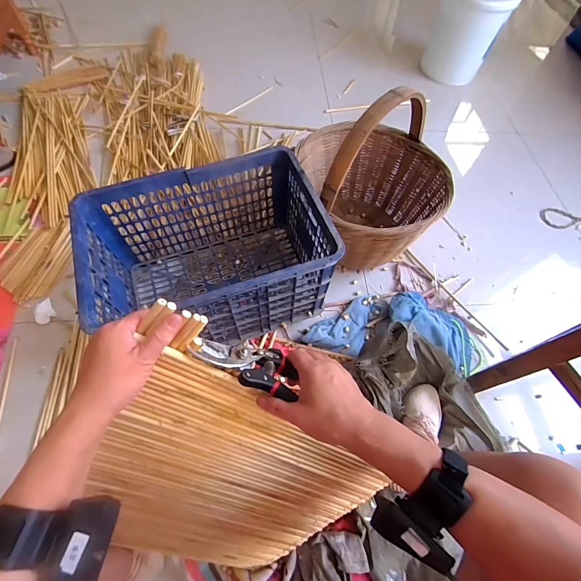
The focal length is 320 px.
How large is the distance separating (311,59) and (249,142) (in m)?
0.75

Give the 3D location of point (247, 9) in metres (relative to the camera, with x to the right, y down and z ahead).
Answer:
(-0.256, -1.665, 1.921)

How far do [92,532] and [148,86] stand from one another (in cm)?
155.2

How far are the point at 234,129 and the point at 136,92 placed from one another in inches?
17.70

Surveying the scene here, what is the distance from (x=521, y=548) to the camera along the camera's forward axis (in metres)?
0.25

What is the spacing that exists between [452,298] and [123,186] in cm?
92.1

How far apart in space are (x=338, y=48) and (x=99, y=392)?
1980mm

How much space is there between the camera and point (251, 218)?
94.5 cm

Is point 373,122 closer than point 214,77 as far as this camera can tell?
Yes

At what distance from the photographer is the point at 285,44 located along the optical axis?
5.585 ft

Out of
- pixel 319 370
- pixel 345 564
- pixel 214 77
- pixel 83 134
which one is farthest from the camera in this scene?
pixel 214 77

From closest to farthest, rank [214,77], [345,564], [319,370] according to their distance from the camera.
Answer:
[319,370] < [345,564] < [214,77]

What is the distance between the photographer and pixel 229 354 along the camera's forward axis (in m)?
0.38

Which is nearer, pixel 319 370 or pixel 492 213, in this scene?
pixel 319 370

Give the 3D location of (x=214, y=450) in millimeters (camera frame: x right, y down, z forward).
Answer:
(-101, 213, 431)

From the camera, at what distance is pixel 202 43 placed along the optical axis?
1.72 m

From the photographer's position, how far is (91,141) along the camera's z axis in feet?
3.85

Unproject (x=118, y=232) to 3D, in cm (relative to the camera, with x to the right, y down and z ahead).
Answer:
(-42.3, -14.2, 79.6)

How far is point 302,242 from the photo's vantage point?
2.826 feet

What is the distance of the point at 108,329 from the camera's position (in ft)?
1.05

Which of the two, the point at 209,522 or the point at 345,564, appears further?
the point at 345,564

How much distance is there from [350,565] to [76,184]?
128.6 centimetres

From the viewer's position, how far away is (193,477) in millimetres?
460
